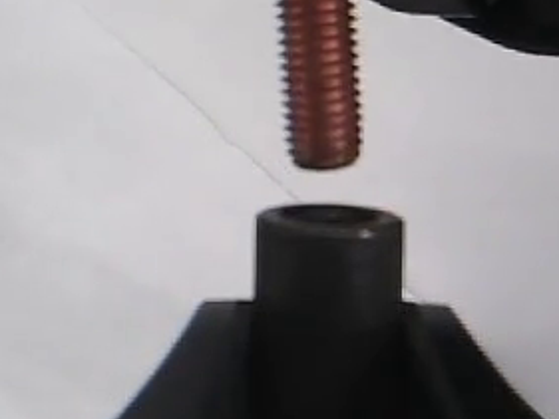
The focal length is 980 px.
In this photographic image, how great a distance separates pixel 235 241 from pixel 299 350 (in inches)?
23.08

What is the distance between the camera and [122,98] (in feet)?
2.431

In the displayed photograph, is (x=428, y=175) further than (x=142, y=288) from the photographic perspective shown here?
Yes

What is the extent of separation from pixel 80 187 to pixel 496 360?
1.167 feet

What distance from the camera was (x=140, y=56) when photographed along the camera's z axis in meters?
0.797

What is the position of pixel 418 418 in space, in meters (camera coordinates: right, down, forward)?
(0.014, 0.021, 0.100)

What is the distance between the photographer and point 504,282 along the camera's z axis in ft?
2.473

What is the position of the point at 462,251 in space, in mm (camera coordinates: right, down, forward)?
(141, 32, 755)

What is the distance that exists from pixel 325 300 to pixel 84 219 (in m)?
0.523

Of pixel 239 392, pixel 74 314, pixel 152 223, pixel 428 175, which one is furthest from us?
pixel 428 175

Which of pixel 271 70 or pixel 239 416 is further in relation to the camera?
pixel 271 70

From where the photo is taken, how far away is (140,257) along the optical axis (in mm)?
617

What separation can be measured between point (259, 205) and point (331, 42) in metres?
0.626

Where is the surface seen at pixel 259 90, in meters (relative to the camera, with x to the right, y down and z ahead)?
(-0.016, -0.093, 0.764)

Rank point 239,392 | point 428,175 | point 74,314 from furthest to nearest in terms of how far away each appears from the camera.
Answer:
point 428,175 → point 74,314 → point 239,392

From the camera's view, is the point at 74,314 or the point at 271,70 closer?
the point at 74,314

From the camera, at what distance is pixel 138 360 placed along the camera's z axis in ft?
1.813

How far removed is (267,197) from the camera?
2.490 feet

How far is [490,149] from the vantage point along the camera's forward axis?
717mm

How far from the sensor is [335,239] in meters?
0.104

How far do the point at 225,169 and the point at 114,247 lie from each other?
0.538 feet

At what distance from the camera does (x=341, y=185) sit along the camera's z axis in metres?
0.769

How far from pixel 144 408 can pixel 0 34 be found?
66.1 cm
